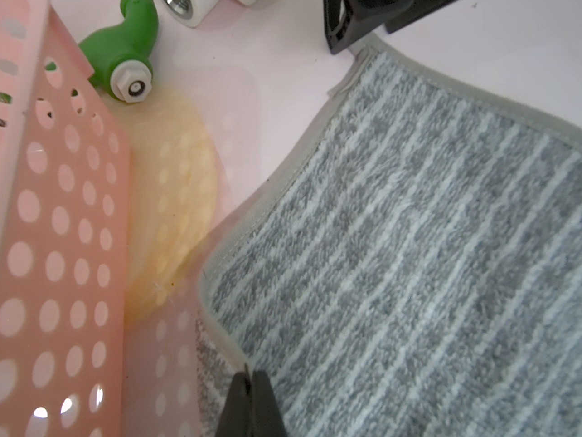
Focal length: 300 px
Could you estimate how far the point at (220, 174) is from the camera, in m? approx. 0.157 metres
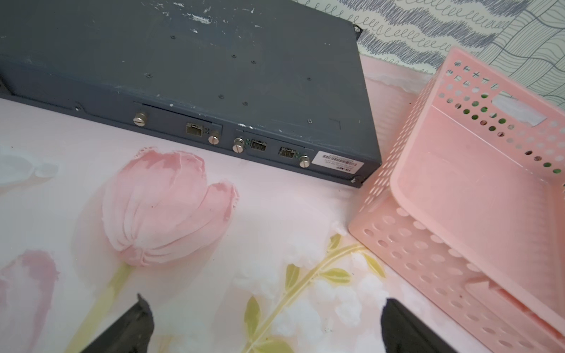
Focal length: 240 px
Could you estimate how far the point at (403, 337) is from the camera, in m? approx. 0.083 metres
